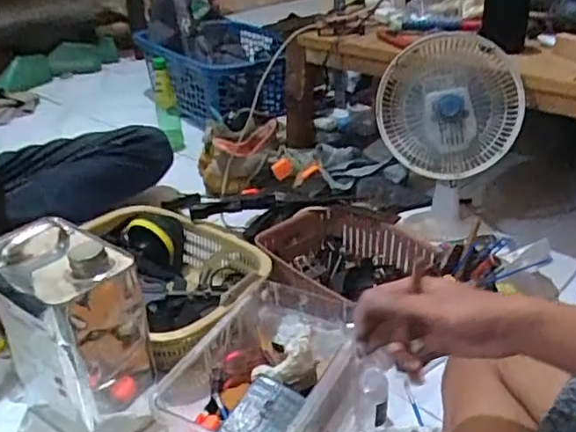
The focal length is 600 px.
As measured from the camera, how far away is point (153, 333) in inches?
29.74

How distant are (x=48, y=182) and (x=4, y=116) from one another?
2.327 feet

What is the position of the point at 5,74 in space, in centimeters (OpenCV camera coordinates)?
(-77.6, -38.9, 167.1)

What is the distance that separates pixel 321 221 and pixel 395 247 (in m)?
0.145

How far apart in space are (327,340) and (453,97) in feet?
1.460

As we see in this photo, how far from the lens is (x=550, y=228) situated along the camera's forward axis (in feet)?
3.599

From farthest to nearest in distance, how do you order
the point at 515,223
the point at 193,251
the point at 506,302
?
the point at 515,223 > the point at 193,251 > the point at 506,302

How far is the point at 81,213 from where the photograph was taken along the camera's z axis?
3.853 feet

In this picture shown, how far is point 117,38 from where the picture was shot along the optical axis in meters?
2.185

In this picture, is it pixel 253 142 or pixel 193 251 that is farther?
pixel 253 142

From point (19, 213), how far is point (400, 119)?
71.5 cm

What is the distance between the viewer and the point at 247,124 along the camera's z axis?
132.1cm

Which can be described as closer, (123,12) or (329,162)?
(329,162)

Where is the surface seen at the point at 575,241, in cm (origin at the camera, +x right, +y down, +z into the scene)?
(52.0, 4.6, 106.0)

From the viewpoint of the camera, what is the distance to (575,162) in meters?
1.287

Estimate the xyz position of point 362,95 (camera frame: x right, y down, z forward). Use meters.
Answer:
(0.215, -0.345, 1.704)

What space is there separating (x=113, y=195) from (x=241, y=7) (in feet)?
6.002

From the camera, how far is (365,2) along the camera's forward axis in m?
1.293

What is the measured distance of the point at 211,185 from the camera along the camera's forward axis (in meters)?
1.289

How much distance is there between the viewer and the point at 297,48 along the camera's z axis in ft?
4.143

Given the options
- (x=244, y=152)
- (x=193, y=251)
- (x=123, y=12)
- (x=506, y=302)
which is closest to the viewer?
(x=506, y=302)

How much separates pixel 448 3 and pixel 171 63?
0.662 meters

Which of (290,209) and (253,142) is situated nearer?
(290,209)
